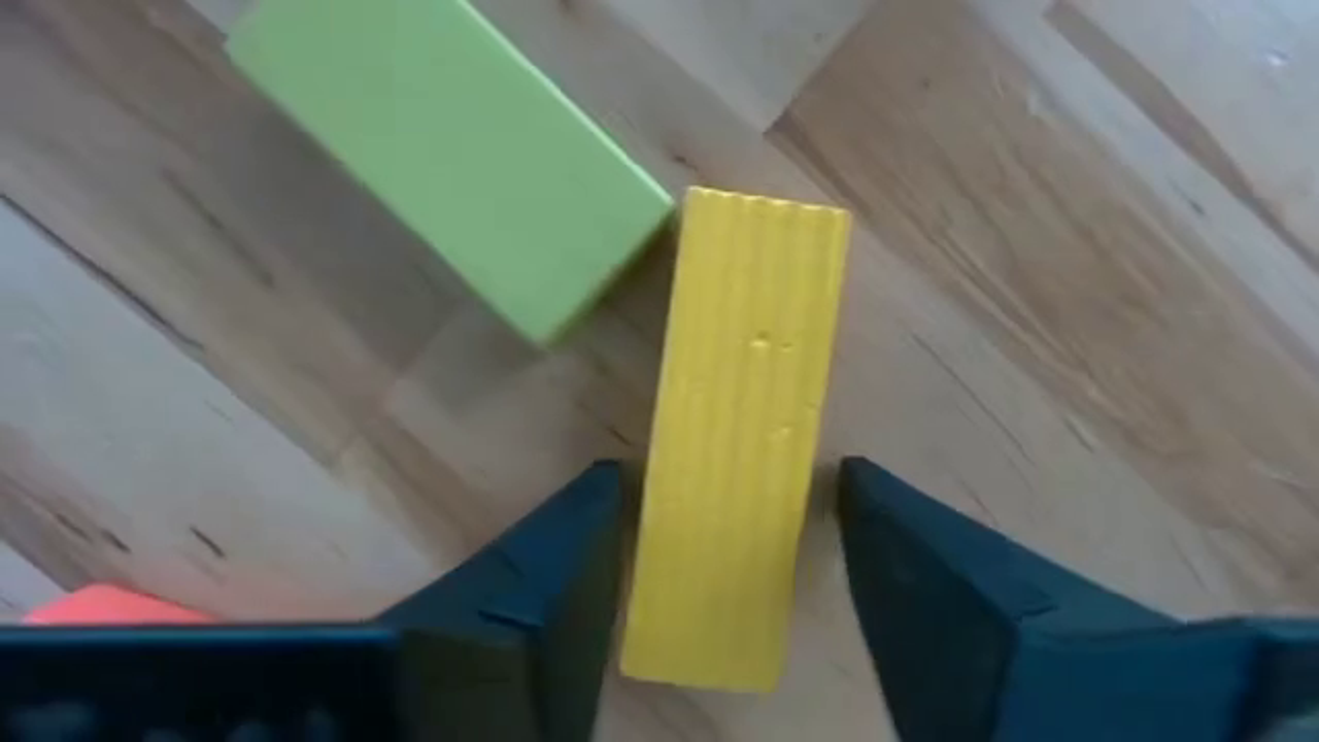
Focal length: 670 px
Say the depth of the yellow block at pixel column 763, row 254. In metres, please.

0.096 metres

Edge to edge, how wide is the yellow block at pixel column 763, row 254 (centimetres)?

2.4 centimetres

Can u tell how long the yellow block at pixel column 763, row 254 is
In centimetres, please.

7.2 centimetres

